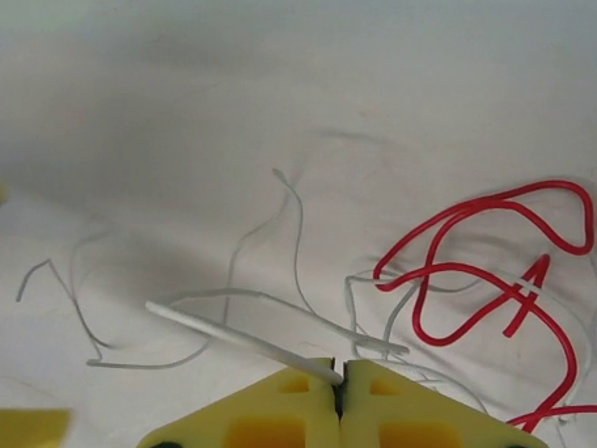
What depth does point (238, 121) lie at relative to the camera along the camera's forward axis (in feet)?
0.885

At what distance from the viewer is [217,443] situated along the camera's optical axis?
0.066m

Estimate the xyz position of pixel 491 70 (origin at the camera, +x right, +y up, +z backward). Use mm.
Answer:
(79, 63, -203)

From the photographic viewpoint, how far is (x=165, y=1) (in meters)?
0.308

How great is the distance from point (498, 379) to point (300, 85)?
159 millimetres

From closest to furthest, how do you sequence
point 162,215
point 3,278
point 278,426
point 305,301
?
1. point 278,426
2. point 305,301
3. point 162,215
4. point 3,278

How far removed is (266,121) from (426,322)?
126mm

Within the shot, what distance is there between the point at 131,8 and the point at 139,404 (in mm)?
236

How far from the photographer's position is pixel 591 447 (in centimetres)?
17.4

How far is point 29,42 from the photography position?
37.8 centimetres

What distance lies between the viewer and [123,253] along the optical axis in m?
0.304

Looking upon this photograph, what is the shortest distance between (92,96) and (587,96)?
11.22 inches

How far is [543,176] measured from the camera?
0.190 meters

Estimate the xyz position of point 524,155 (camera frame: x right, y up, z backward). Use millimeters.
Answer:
(88, 27, -194)

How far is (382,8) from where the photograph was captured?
23.2 centimetres

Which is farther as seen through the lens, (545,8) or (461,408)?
(545,8)

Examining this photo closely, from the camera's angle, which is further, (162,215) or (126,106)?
(126,106)

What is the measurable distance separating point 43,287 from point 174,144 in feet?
0.439

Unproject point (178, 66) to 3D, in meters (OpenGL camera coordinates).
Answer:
(-0.068, 0.091, -0.297)

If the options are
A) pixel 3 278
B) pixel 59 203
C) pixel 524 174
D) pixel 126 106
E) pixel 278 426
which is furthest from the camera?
pixel 3 278

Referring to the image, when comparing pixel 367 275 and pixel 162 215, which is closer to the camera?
pixel 367 275

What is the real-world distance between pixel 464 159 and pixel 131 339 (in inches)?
8.01

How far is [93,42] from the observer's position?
0.340 metres
